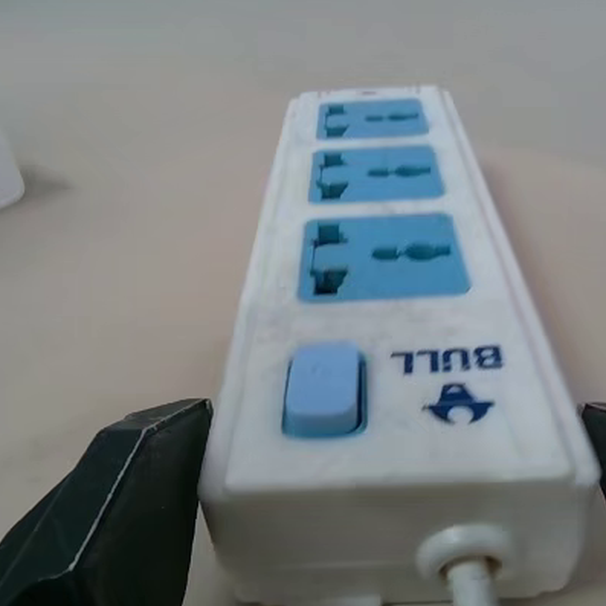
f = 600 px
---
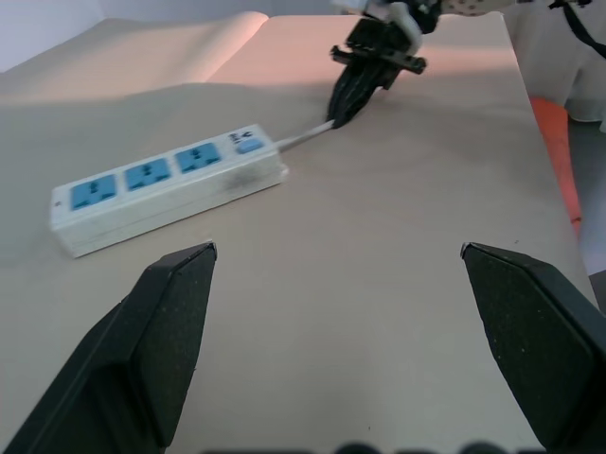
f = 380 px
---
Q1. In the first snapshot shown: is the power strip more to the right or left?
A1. Right

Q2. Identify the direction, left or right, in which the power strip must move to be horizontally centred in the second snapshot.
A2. Right

